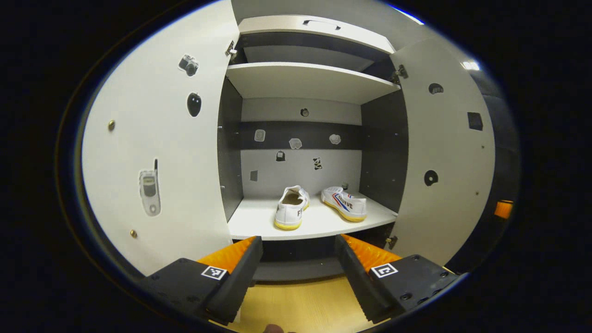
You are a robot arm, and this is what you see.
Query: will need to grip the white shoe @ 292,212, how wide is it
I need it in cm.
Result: Approximately 6.2cm.
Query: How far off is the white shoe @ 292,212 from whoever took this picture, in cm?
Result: Approximately 32.2cm.
